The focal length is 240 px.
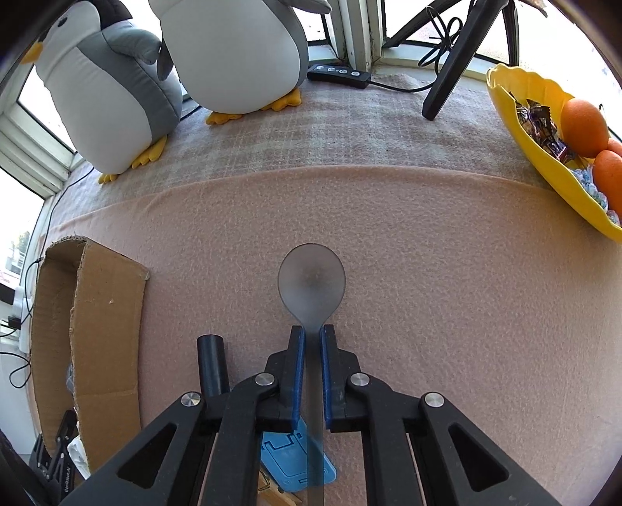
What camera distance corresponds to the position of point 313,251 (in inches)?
5.45

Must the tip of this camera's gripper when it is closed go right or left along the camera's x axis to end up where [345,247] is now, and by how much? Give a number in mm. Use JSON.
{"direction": "right", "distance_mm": 18}

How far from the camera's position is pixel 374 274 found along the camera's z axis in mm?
131

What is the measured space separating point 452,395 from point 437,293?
2.34 inches

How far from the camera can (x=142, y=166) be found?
0.724ft

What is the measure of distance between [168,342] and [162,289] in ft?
0.134

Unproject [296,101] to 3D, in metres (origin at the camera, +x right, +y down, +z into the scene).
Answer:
(-0.015, -0.160, 0.187)

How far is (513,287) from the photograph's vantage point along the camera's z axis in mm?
111

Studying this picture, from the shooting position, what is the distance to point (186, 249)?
6.36 inches

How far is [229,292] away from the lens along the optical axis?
144mm

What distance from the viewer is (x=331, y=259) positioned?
0.444 feet

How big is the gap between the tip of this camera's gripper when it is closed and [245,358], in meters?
0.043

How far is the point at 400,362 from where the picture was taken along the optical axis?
11.5 cm

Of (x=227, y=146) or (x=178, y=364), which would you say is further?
(x=227, y=146)

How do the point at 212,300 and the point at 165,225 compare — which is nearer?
the point at 212,300

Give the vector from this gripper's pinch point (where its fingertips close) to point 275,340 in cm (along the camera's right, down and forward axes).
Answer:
(-2.2, 0.3, 0.1)

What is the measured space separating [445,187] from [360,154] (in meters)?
0.065

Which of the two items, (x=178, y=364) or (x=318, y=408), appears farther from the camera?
(x=178, y=364)

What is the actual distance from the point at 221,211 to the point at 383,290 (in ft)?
0.409

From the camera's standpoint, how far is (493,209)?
0.127 metres

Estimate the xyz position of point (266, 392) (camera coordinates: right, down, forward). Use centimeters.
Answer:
(-1.5, 3.9, 6.9)

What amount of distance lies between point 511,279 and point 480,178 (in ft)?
0.248

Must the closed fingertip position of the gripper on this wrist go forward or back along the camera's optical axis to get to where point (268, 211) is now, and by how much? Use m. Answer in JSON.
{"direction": "forward", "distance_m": 0.027}

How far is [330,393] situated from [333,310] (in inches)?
2.31

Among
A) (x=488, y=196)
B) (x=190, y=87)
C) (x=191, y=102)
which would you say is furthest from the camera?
(x=191, y=102)

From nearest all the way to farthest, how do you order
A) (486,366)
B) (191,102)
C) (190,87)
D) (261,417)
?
(261,417), (486,366), (190,87), (191,102)

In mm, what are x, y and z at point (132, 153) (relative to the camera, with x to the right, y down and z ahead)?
(-217, -141, 204)
